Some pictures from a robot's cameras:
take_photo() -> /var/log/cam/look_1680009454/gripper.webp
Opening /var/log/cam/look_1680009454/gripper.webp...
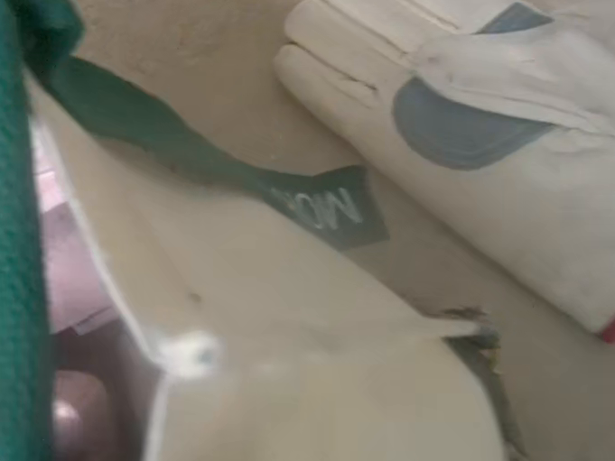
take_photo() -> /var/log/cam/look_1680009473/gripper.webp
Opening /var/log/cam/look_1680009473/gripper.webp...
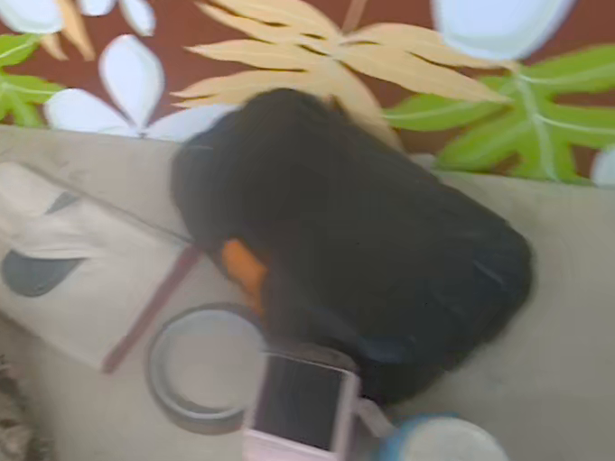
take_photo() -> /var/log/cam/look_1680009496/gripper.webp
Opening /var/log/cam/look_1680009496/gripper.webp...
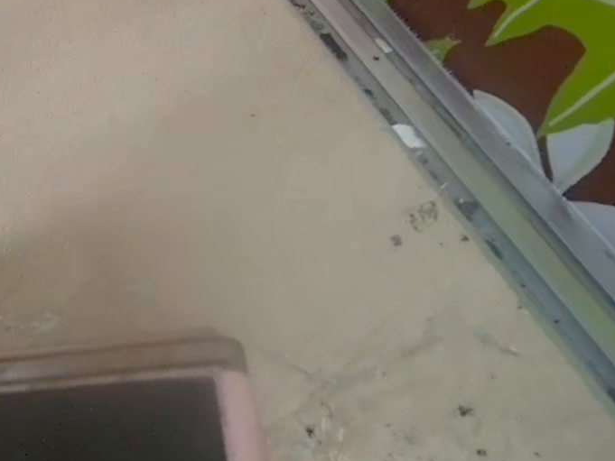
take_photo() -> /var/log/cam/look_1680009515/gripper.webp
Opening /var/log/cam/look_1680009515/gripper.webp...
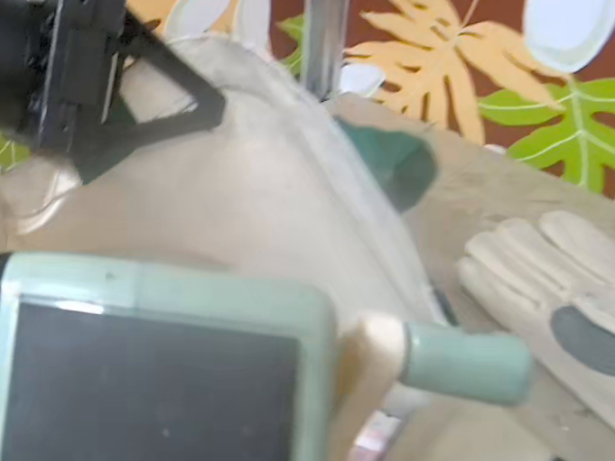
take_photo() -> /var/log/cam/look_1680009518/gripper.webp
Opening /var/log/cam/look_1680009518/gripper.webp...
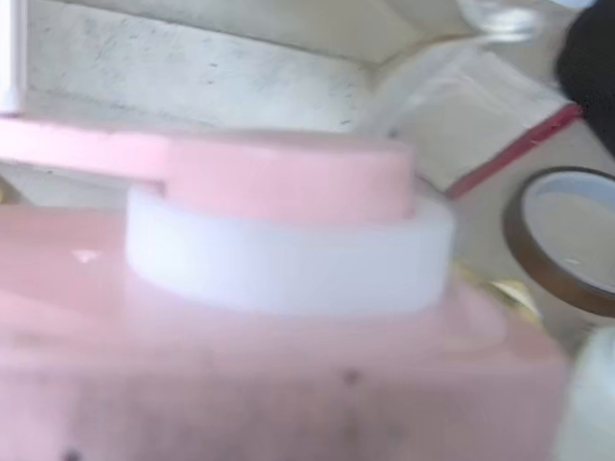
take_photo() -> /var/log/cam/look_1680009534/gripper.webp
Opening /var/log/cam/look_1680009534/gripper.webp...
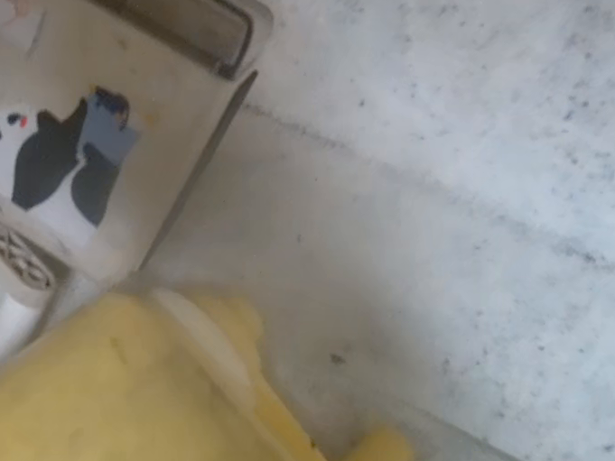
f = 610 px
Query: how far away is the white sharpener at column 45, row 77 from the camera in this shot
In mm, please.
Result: 116mm
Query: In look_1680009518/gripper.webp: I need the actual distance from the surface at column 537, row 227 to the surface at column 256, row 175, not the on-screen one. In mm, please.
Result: 399mm
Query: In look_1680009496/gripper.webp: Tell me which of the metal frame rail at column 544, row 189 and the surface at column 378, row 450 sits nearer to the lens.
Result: the surface at column 378, row 450
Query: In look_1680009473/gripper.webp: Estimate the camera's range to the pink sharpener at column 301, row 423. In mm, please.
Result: 343mm
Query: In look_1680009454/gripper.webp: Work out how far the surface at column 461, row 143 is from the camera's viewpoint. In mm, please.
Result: 379mm
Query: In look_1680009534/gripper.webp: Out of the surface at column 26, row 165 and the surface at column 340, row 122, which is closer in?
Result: the surface at column 26, row 165
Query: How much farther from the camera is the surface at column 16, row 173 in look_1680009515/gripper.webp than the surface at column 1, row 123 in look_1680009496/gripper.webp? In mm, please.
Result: 44mm
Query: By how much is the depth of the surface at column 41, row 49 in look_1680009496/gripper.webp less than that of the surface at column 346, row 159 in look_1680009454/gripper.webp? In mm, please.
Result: 146mm
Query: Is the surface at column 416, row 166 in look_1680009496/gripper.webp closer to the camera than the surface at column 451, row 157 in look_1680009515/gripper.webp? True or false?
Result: true
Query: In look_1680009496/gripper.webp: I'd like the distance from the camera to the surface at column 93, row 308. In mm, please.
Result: 195mm
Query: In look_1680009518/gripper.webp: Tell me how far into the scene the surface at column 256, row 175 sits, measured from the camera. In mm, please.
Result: 52mm
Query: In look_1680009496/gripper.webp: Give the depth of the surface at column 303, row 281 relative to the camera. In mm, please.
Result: 216mm
